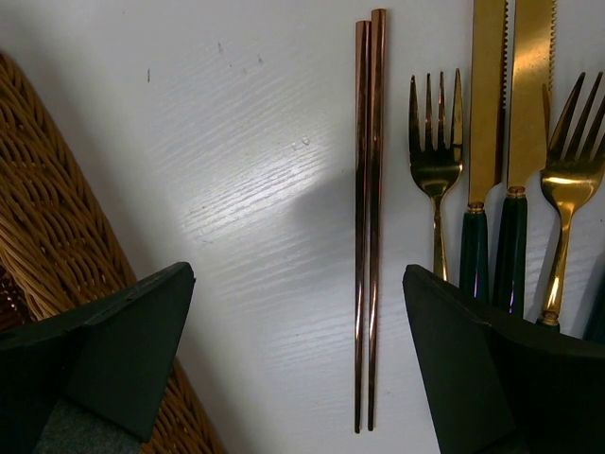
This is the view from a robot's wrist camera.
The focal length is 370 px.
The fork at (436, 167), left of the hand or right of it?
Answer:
Right.
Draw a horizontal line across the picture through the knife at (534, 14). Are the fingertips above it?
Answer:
No.
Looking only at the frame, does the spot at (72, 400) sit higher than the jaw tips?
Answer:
No.
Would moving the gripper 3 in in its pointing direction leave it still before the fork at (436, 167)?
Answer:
No.
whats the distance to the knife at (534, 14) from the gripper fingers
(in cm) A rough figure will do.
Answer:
About 14 cm.
